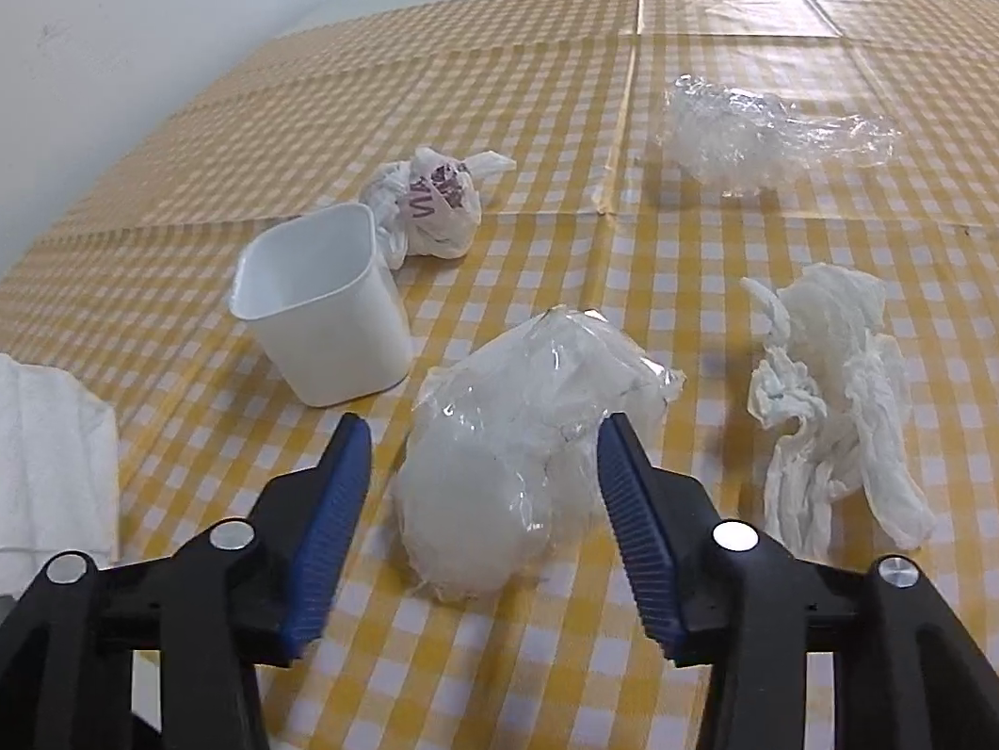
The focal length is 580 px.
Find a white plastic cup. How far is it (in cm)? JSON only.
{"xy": [326, 312], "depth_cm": 20.3}
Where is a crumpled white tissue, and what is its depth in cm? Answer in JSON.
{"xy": [826, 406], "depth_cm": 16.2}
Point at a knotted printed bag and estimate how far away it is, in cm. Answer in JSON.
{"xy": [430, 200], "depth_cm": 26.4}
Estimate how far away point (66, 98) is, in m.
0.56
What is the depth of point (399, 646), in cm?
15.8
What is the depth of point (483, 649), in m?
0.15
